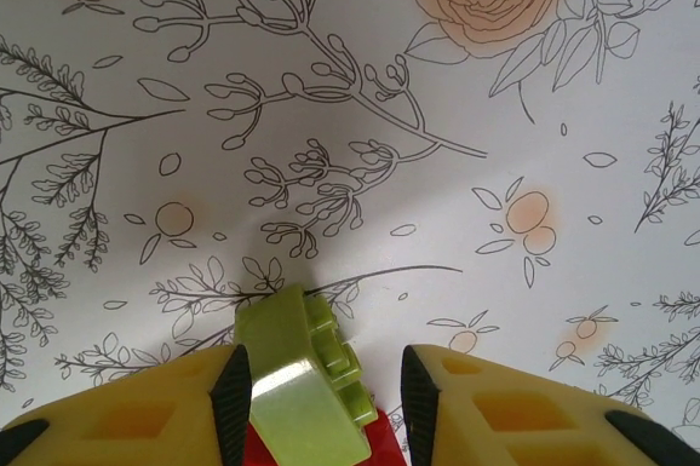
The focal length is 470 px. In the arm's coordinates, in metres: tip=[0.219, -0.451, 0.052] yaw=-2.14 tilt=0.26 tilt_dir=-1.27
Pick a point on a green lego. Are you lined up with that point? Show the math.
Green lego: at (310, 404)
Where the gripper would land: (318, 341)
Error right in the picture ≈ -0.003 m
Error up in the picture ≈ -0.010 m
Picture right, in the arm's axes = (cos(yaw), sin(yaw)) = (cos(-2.14), sin(-2.14)) = (-0.539, -0.842)
Picture up, in the arm's axes = (-sin(yaw), cos(yaw)) = (0.842, -0.539)
Move = error right × picture right + error up × picture up = -0.003 × (-0.539, -0.842) + (-0.010) × (0.842, -0.539) = (-0.007, 0.008) m
Target = tip + move = (0.219, -0.451) + (-0.007, 0.008) = (0.212, -0.443) m
Length of the move = √((-0.007)² + 0.008²) = 0.011 m
Lined up (within 0.02 m)? 0.011 < 0.02, so yes
